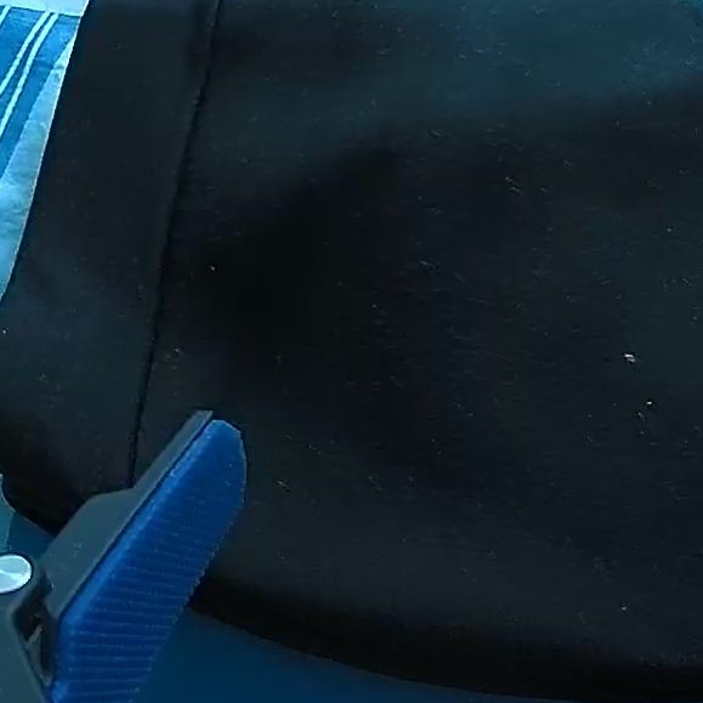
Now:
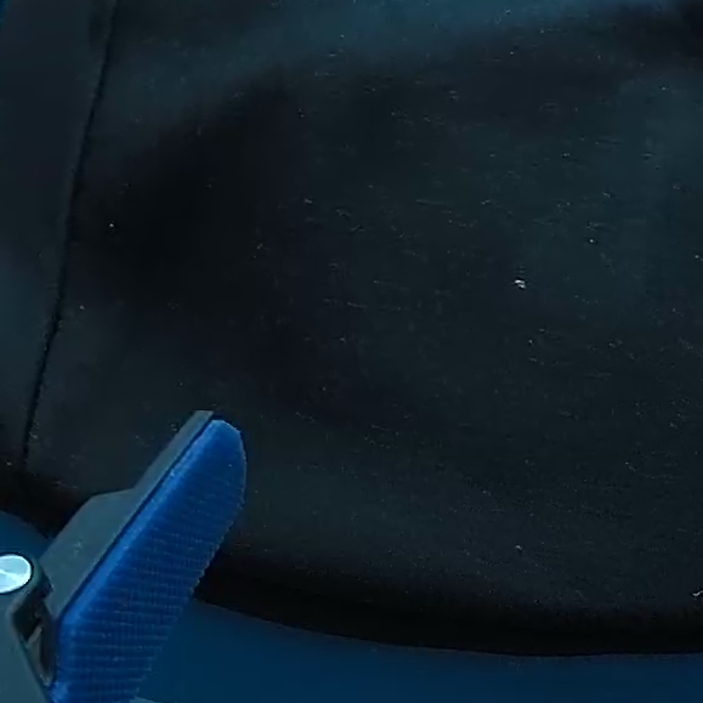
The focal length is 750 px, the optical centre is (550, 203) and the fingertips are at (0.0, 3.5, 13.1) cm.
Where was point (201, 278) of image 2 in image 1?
[311, 333]
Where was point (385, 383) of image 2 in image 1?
[498, 451]
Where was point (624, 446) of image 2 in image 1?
out of view
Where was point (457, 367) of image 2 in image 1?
[567, 438]
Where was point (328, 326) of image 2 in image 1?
[446, 395]
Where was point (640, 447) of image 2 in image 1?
out of view
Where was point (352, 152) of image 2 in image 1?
[469, 217]
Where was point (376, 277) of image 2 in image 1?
[492, 346]
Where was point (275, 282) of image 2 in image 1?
[388, 344]
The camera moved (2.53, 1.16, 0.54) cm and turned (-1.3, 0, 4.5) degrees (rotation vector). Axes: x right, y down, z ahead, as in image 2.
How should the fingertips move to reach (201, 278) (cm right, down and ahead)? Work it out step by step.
In image 1: (311, 333)
Lens distortion: too large to triangulate
Estimated depth ≈ 14.2 cm
Right of the camera ≈ -7.2 cm
Down from the camera ≈ 1.5 cm
From the fingertips = (right, down, depth) - fingertips = (-7.2, 1.5, 14.2) - (0.0, 3.5, 13.1) = (-7.2, -2.0, 1.1) cm
Is that point where the fingertips would close? no
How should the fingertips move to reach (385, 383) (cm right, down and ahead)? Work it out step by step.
In image 1: (498, 451)
Lens distortion: small
Corrected for the turn = (498, 451) rotated by (1.3, 0, -4.5) degrees = (517, 436)
Disparity in x = 517 - 385 = 132 px
Pixels from centre = 517 - 550 = -33 px
Depth = (focal length * move right - pixels from centre * move ahead) / disparity = (750 * 2.53 - (-33) * 0.54) / 132 = (1897.5 - (-17.82)) / 132 = 1915.32 / 132 = 14.5 cm
Right of the camera ≈ -3.3 cm
Down from the camera ≈ 3.6 cm
From the fingertips = (right, down, depth) - fingertips = (-3.3, 3.6, 14.5) - (0.0, 3.5, 13.1) = (-3.3, 0.1, 1.4) cm
Is that point where the fingertips would close? maybe
